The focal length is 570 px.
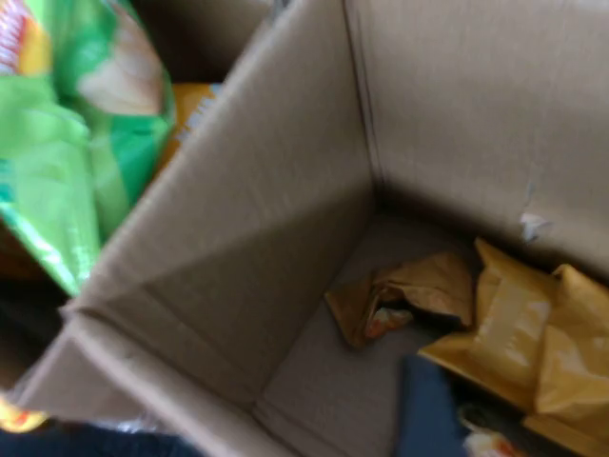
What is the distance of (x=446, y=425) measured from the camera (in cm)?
8.8
